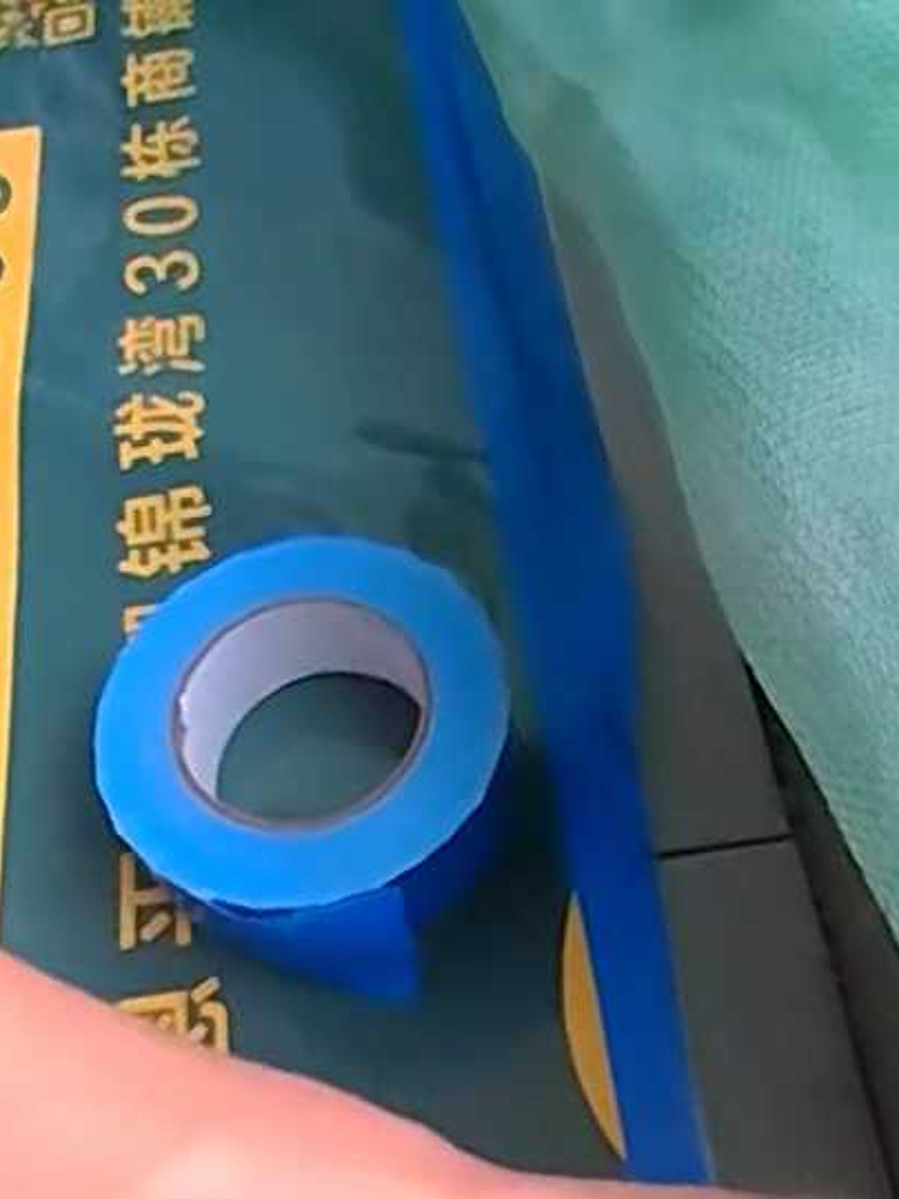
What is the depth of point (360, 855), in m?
0.42
